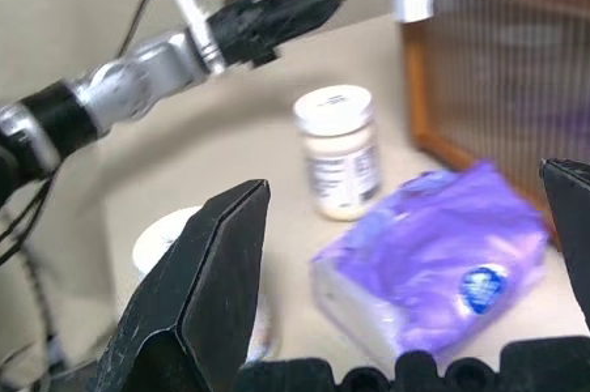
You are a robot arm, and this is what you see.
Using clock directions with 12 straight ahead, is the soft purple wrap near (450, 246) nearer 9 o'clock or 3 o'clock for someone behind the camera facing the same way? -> 3 o'clock
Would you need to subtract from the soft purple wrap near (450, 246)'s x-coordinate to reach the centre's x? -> yes
